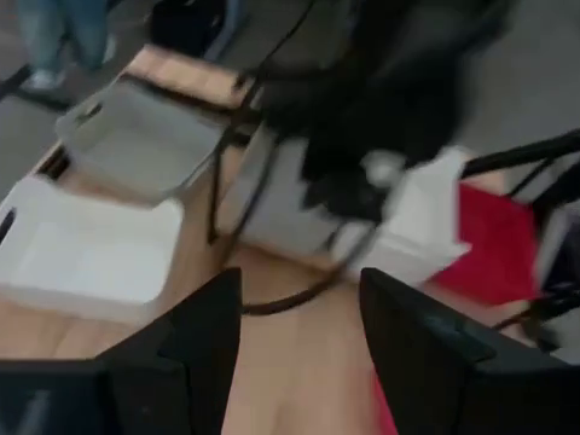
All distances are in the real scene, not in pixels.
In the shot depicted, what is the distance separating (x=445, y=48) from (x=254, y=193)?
0.877 ft

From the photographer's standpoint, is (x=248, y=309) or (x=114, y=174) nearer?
(x=248, y=309)

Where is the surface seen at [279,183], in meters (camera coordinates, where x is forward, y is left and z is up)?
(0.425, 0.012, 0.037)

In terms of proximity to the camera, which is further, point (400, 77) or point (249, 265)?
point (249, 265)

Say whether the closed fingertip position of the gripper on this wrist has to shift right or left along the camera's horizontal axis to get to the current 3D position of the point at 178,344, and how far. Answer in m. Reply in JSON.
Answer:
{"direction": "left", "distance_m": 0.023}

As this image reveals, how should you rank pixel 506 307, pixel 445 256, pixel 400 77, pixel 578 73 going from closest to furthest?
1. pixel 400 77
2. pixel 445 256
3. pixel 506 307
4. pixel 578 73

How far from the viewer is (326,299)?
53.2cm

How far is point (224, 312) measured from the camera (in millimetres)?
78

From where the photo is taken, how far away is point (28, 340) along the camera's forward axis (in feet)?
1.357

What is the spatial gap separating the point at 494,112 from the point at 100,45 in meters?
2.319

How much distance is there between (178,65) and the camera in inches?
29.91

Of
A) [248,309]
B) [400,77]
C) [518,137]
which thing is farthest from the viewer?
[518,137]

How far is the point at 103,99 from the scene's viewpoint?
0.579 meters

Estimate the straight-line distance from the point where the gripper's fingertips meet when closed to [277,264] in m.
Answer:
0.440

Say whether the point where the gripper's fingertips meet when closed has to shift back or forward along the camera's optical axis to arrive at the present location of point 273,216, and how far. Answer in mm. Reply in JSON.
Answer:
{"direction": "forward", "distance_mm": 342}

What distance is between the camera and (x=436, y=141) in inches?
9.38

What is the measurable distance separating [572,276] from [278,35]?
7.660 ft

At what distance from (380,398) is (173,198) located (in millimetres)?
356

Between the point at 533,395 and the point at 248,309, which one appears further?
the point at 248,309

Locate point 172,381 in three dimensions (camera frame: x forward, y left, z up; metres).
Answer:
(0.051, 0.016, -0.022)

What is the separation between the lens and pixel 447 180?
546 mm

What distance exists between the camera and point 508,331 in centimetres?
57.0

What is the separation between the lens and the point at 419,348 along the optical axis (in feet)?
0.246

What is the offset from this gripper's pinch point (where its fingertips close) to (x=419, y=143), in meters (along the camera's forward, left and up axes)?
(0.132, -0.074, 0.065)

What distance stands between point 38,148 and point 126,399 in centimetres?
189.6

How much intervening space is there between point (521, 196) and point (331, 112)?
0.513 meters

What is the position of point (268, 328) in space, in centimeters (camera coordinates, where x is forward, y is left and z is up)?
(48.9, 2.7, -13.9)
